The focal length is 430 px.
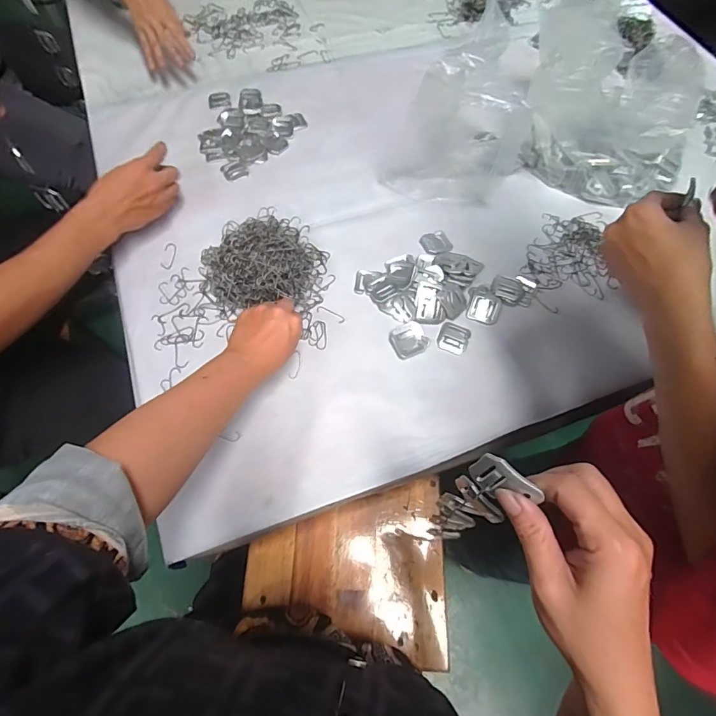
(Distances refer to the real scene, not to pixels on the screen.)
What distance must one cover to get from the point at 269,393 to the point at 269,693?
329 millimetres

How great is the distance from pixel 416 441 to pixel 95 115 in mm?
804

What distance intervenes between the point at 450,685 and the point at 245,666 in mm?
1087

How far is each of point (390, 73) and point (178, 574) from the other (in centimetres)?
133.5

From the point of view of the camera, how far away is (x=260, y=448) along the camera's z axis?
1.659 feet

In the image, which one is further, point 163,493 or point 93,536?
point 163,493

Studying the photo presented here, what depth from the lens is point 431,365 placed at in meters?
0.560

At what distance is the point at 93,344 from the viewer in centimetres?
76.7

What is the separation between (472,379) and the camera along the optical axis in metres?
0.553

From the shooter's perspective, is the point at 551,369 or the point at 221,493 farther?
the point at 551,369

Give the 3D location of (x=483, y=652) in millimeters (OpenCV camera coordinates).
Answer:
(325, 760, 1100)

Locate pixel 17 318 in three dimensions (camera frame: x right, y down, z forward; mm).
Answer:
(-378, -44, 473)

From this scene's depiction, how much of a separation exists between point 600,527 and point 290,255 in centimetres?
45.6

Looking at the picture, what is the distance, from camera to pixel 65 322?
787 mm

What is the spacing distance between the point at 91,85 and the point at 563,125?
33.64 inches

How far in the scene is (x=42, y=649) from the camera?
196mm

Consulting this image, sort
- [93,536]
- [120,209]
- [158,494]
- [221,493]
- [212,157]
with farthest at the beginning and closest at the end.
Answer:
1. [212,157]
2. [120,209]
3. [221,493]
4. [158,494]
5. [93,536]

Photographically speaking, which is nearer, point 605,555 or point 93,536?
point 605,555

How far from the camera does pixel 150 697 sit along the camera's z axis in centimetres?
22.6

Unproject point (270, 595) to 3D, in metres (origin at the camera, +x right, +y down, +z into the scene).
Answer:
(-0.121, 0.327, 0.587)

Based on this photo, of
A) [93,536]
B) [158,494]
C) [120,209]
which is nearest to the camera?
[93,536]

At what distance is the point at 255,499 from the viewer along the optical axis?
18.96 inches

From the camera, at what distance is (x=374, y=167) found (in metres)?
0.715
